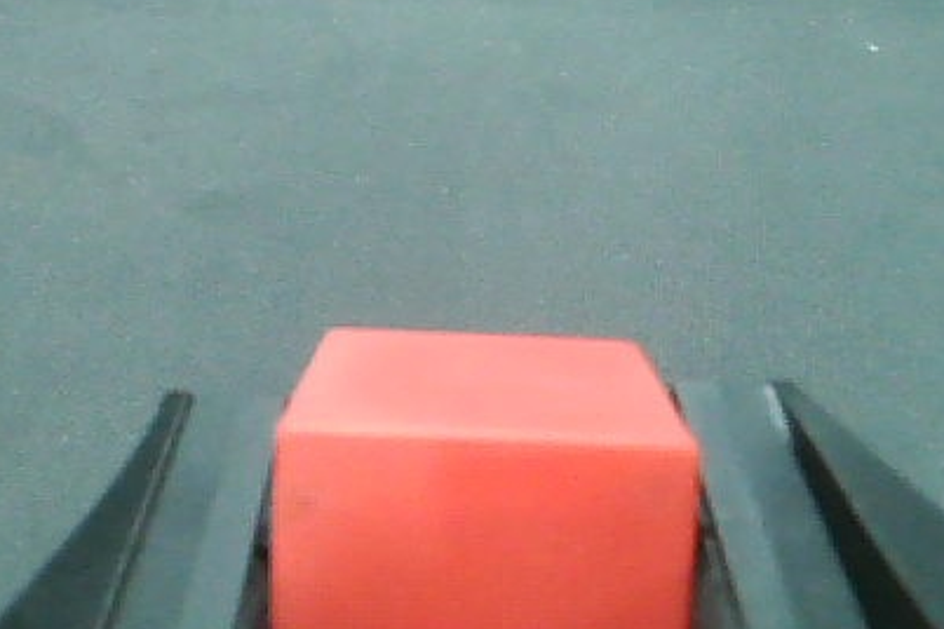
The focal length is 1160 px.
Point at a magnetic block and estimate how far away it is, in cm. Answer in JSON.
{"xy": [489, 494], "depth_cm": 8.9}
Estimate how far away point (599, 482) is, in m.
0.089
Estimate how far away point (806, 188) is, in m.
0.651
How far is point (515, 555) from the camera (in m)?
0.090
